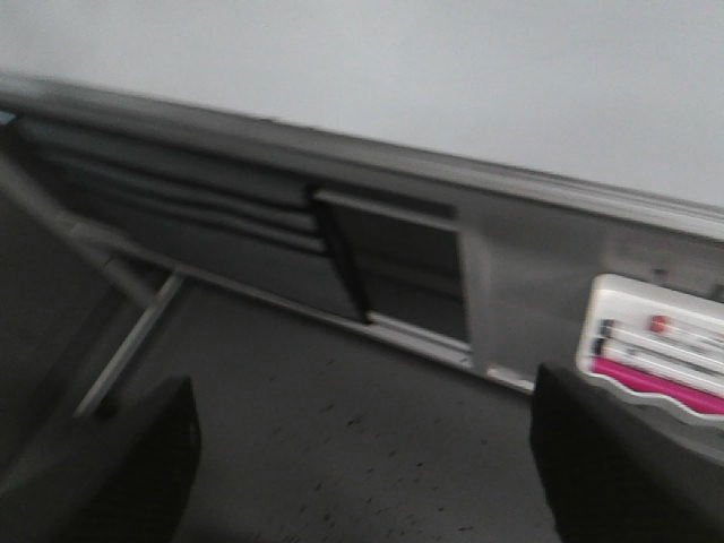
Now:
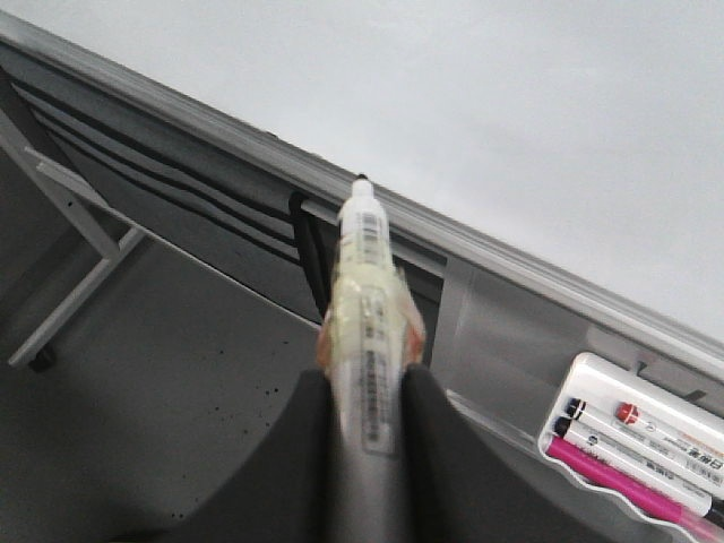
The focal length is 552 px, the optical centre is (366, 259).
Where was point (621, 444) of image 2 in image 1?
[659, 352]
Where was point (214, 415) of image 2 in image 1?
[275, 441]
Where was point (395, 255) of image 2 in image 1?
[407, 219]
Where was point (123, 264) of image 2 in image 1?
[167, 313]
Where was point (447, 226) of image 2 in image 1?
[444, 165]
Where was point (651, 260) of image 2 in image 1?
[631, 147]
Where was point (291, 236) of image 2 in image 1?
[313, 227]
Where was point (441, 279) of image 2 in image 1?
[455, 235]
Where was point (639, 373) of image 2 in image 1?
[660, 284]
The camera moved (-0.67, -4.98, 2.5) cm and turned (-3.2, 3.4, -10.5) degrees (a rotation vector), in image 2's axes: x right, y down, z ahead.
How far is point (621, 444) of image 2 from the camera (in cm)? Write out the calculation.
Same point in image 1: (659, 352)
Lens distortion: small
With the camera's turn undone = (659, 352) rotated by (3.2, -3.4, 10.5) degrees = (598, 365)
Parallax in y = 365 − 444 = -79 px
Pixels from centre = 365 − 259 = 106 px
Depth = (focal length × move down − pixels from centre × move ahead) / parallax = (552 × (-4.98) − 106 × 2.5) / (-79) = (-2748.96 − 265) / (-79) = -3013.96 / (-79) = 38.2 cm
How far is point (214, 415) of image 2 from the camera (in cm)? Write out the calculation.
Same point in image 1: (275, 441)
Lens distortion: small
With the camera's turn undone = (275, 441) rotated by (3.2, -3.4, 10.5) degrees = (214, 387)
Parallax in y = 387 − 415 = -28 px
Pixels from centre = 387 − 259 = 128 px
Depth = (focal length × move down − pixels from centre × move ahead) / parallax = (552 × (-4.98) − 128 × 2.5) / (-28) = (-2748.96 − 320) / (-28) = -3068.96 / (-28) = 109.6 cm
